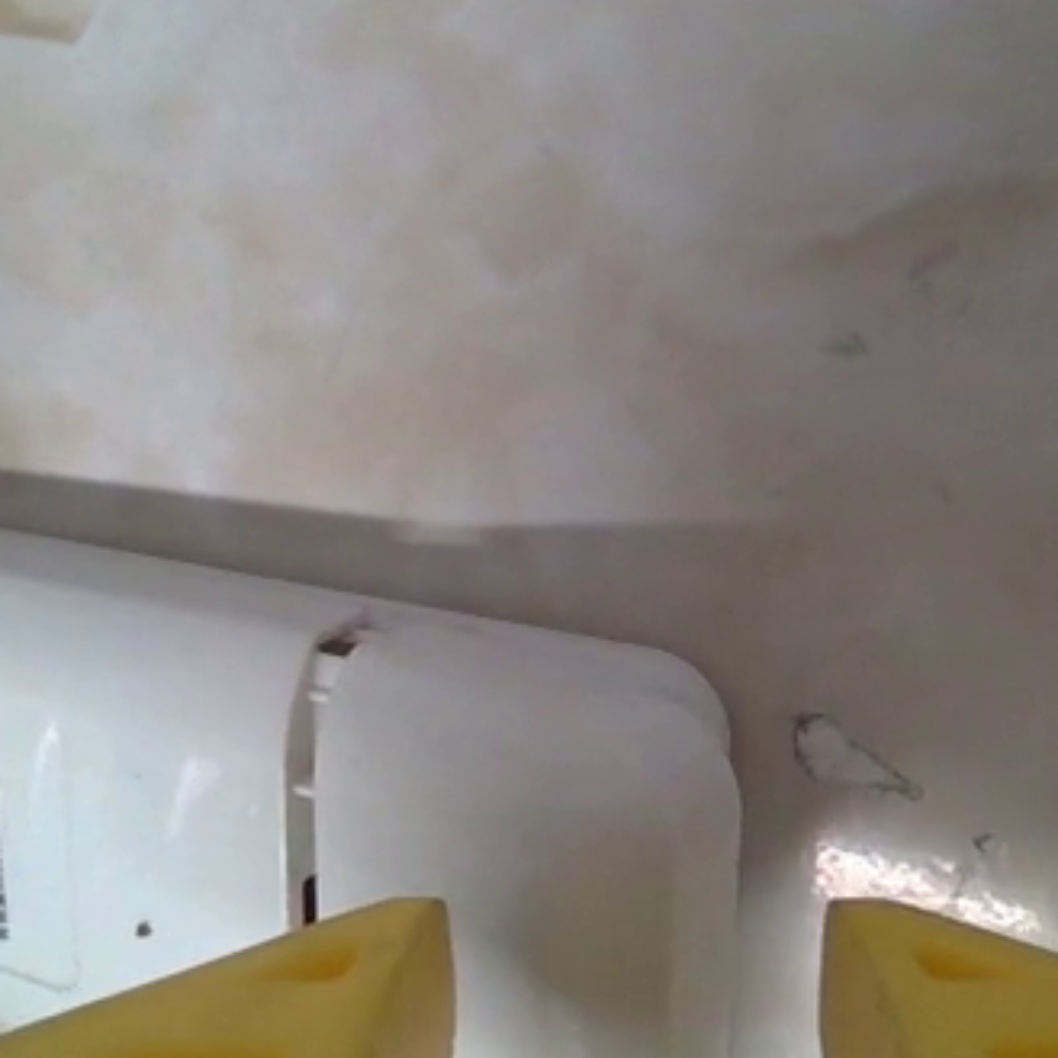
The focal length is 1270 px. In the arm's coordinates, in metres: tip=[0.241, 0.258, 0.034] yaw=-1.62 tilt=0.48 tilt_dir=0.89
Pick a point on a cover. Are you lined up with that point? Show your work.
Cover: at (538, 824)
Spot straight below the gripper: (678, 908)
Error right in the picture ≈ -0.012 m
Error up in the picture ≈ 0.005 m
Picture right, in the arm's axes = (cos(yaw), sin(yaw)) = (cos(-1.62), sin(-1.62)) = (-0.049, -0.999)
Picture up, in the arm's axes = (-sin(yaw), cos(yaw)) = (0.999, -0.049)
Move = error right × picture right + error up × picture up = -0.012 × (-0.049, -0.999) + 0.005 × (0.999, -0.049) = (0.006, 0.012) m
Target = tip + move = (0.241, 0.258) + (0.006, 0.012) = (0.247, 0.270) m
Length of the move = √(0.006² + 0.012²) = 0.013 m
Lined up (within 0.02 m)? 0.013 < 0.02, so yes
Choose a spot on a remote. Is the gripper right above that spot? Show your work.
Remote: at (24, 667)
Spot straight below the gripper: (678, 908)
Error right in the picture ≈ -0.068 m
Error up in the picture ≈ 0.012 m
Picture right, in the arm's axes = (cos(yaw), sin(yaw)) = (cos(-1.62), sin(-1.62)) = (-0.049, -0.999)
Picture up, in the arm's axes = (-sin(yaw), cos(yaw)) = (0.999, -0.049)
Move = error right × picture right + error up × picture up = -0.068 × (-0.049, -0.999) + 0.012 × (0.999, -0.049) = (0.015, 0.067) m
Target = tip + move = (0.241, 0.258) + (0.015, 0.067) = (0.256, 0.325) m
Length of the move = √(0.015² + 0.067²) = 0.069 m
Lined up (within 0.02 m)? 0.069 ≥ 0.02, so no
